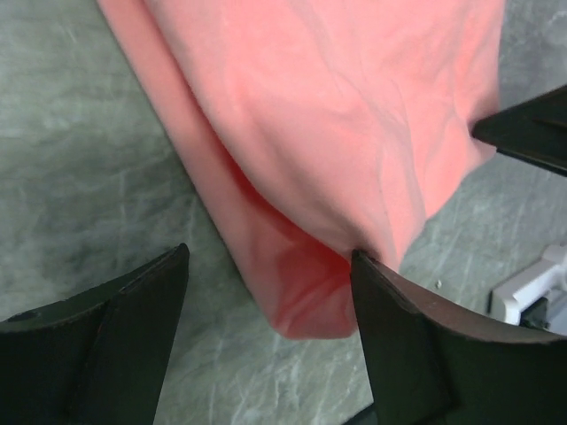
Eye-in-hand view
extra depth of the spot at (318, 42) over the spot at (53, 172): 4 centimetres.
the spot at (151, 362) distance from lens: 11 centimetres.
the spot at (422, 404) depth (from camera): 7 centimetres.
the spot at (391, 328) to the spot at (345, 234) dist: 6 centimetres.
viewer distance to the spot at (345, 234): 15 centimetres.
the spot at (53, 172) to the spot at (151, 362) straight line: 7 centimetres.
